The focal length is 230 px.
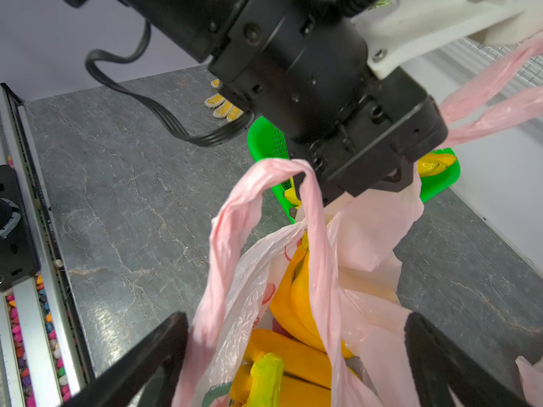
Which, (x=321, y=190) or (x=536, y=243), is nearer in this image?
(x=321, y=190)

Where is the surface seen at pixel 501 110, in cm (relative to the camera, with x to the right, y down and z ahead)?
(11.1, -4.2, 9.8)

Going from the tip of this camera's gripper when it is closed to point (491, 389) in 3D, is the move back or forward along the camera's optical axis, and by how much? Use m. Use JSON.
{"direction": "back", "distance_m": 0.044}

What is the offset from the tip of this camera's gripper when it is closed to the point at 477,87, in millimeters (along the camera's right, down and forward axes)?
(93, -103, 7)

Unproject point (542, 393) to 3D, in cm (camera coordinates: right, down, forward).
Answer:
(36.8, 24.1, 27.9)

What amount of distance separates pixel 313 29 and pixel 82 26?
60.3 centimetres

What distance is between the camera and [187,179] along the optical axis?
446 millimetres

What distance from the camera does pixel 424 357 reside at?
0.07m

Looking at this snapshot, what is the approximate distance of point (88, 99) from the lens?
0.51 metres

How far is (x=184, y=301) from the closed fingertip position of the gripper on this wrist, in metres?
0.30

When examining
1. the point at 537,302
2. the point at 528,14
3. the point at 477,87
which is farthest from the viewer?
the point at 537,302

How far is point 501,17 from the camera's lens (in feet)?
0.27

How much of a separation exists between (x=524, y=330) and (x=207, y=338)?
57.2 cm

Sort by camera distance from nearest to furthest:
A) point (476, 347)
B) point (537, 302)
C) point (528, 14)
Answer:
point (528, 14) < point (476, 347) < point (537, 302)

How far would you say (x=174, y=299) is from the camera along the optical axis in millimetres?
349

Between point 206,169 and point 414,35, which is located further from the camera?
point 206,169

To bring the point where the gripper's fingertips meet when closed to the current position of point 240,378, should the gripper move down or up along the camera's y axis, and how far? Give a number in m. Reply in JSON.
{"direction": "down", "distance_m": 0.111}

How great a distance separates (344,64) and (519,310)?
0.57 m

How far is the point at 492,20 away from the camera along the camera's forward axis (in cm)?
8.2

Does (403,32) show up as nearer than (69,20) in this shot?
Yes

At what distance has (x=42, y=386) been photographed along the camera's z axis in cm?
29.6

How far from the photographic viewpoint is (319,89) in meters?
0.09

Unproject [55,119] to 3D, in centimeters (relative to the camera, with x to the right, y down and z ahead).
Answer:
(-41.1, -15.2, 48.0)

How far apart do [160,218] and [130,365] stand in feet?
1.18

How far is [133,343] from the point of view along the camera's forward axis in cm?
32.1

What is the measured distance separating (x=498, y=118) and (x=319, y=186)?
9.5cm

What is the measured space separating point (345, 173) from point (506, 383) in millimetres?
495
